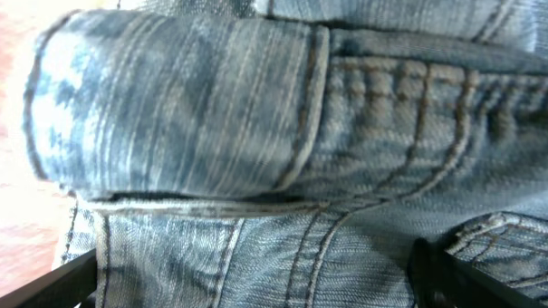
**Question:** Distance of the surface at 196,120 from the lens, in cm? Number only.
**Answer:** 6.7

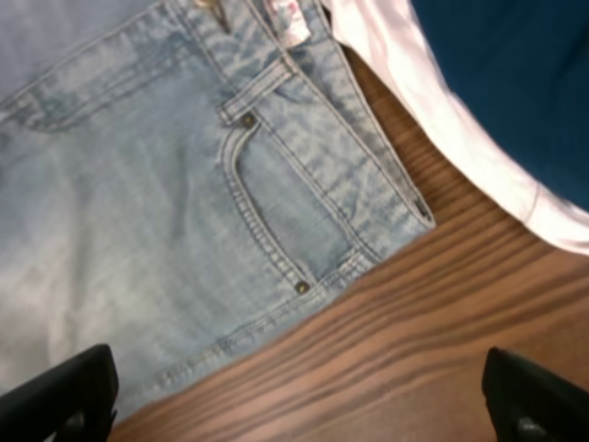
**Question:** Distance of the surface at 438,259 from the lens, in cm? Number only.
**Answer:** 24.5

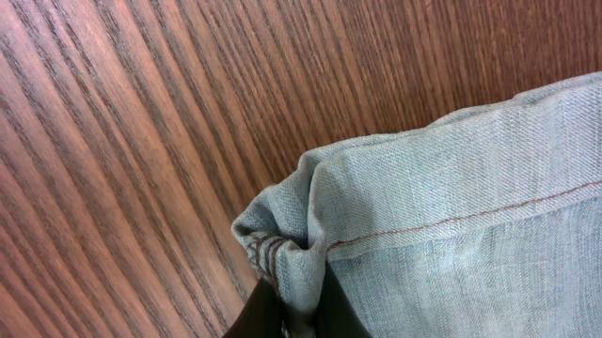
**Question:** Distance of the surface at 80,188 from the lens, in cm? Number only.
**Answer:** 8.5

